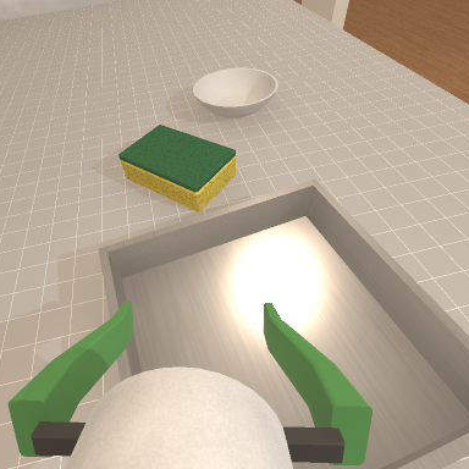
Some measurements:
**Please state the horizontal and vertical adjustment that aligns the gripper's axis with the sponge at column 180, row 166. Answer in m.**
0.022 meters left, then 0.071 meters up.

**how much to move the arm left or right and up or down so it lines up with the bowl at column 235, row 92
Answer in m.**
0.034 meters right, then 0.157 meters up.

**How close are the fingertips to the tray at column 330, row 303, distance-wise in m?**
0.097 meters.

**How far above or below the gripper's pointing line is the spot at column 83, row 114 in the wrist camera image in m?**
0.130 meters up.

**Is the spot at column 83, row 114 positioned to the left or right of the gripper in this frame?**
Left.

